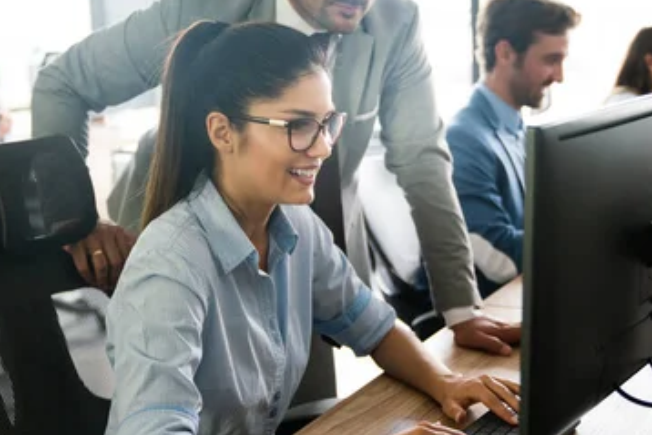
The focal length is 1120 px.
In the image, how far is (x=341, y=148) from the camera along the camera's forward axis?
84.8 inches

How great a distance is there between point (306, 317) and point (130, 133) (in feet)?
11.0

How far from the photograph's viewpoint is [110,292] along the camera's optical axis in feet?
5.14

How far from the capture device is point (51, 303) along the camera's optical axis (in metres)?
1.48

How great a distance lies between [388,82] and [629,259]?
1146 millimetres

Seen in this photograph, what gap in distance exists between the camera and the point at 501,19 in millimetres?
2756

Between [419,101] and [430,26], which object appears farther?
[430,26]

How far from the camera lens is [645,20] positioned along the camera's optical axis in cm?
504

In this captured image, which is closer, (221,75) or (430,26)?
(221,75)

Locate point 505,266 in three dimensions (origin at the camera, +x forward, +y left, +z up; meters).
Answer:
(2.51, -0.40, -0.11)

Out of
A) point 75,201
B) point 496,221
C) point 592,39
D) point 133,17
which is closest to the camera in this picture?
point 75,201

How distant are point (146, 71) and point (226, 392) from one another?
792 mm

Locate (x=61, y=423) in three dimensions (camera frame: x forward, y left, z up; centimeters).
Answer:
(143, 33, -26)

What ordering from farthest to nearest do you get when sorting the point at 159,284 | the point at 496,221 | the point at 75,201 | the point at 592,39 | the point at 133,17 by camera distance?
the point at 592,39, the point at 496,221, the point at 133,17, the point at 75,201, the point at 159,284

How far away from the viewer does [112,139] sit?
4.72 metres

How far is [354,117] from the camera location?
2.10 meters

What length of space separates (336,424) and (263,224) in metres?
0.28

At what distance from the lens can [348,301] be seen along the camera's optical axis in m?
1.67

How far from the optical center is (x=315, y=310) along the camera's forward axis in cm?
166

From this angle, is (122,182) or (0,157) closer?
(0,157)

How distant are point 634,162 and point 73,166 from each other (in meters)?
0.80

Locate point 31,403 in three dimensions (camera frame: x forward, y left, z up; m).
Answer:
(1.41, 0.36, -0.23)

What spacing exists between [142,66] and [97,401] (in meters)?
0.72
